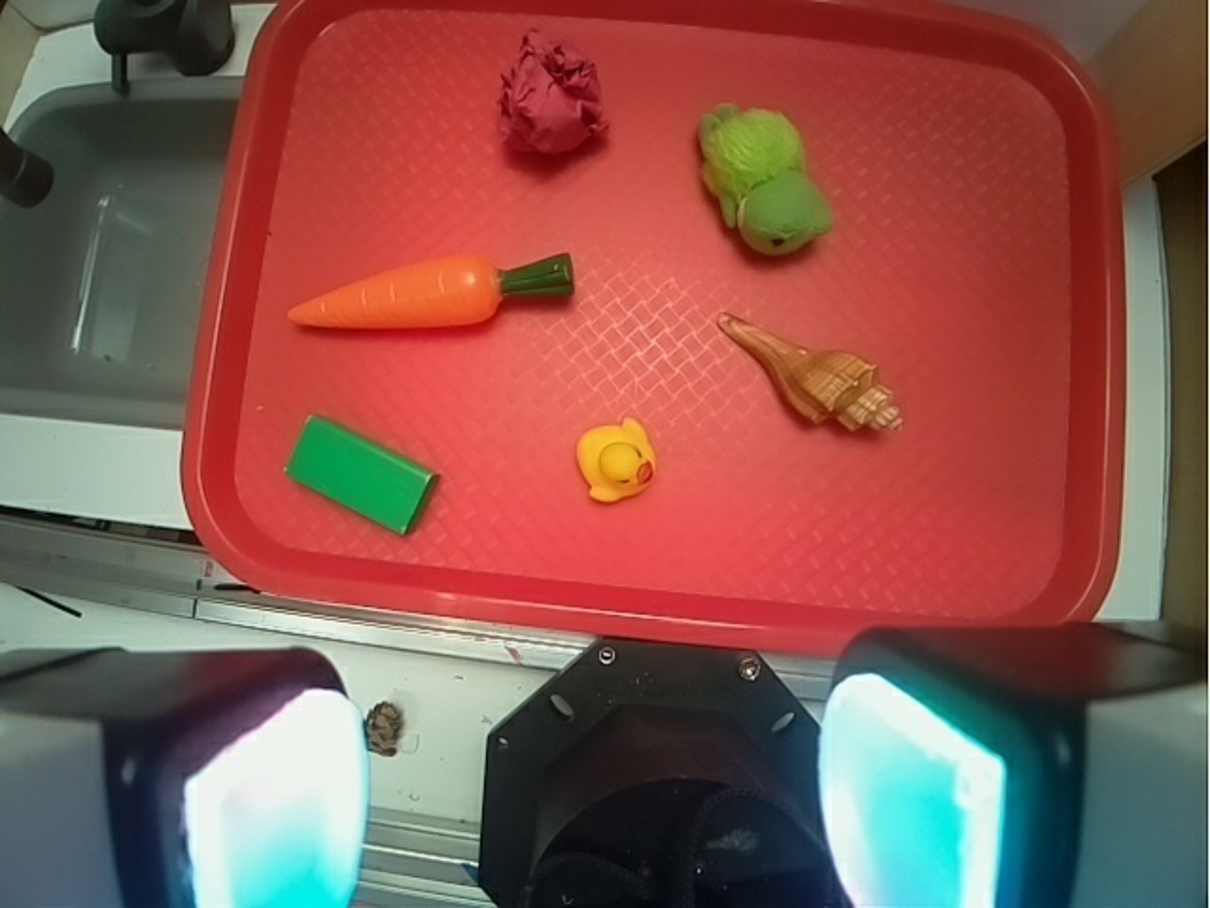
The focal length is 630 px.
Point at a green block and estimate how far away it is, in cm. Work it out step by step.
Location: (362, 475)
Opposite edges: (297, 443), (422, 507)
Size in pixels = sqrt((422 - 297)**2 + (507 - 443)**2) = 140 px
Real size ~ 6.3 cm
Depth = focal length * real size / size in pixels = 630 * 6.3 / 140 = 28.4 cm
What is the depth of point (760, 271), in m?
0.281
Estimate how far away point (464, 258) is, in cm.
26.1
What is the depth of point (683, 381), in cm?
27.9
